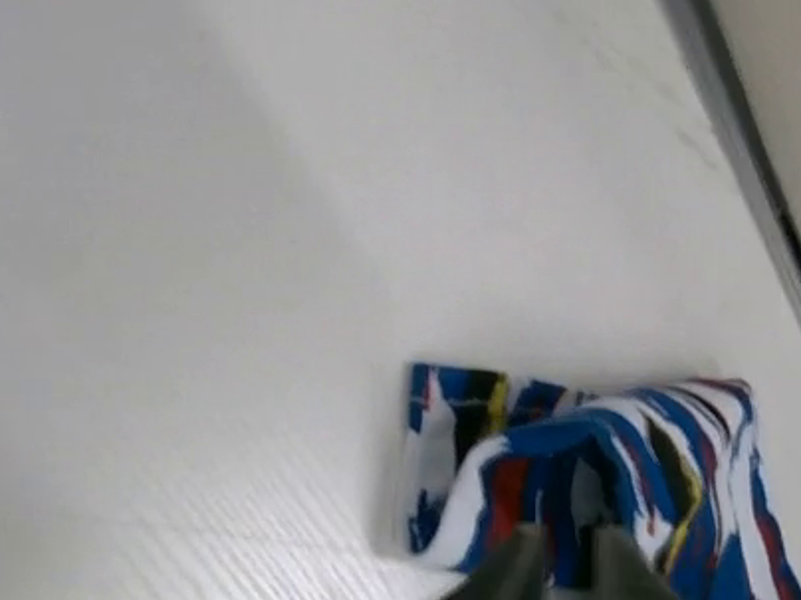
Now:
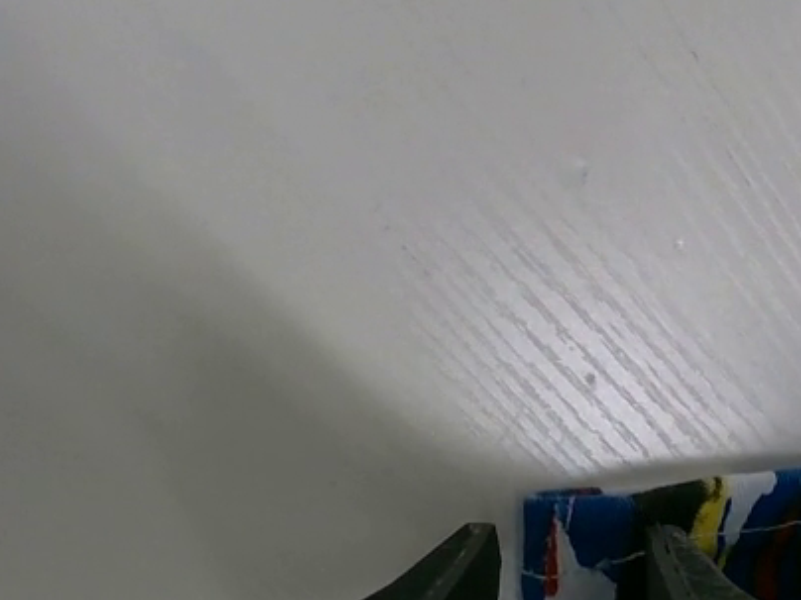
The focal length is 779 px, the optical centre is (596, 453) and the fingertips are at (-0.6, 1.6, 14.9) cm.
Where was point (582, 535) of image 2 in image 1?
[443, 383]
